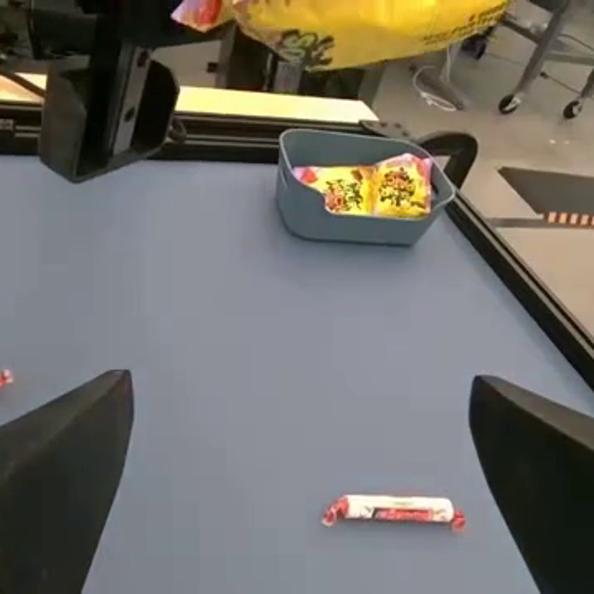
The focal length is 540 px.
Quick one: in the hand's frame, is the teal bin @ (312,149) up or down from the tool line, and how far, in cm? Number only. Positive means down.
-1.0

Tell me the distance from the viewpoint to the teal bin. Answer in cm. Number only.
51.6

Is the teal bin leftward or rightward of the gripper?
right

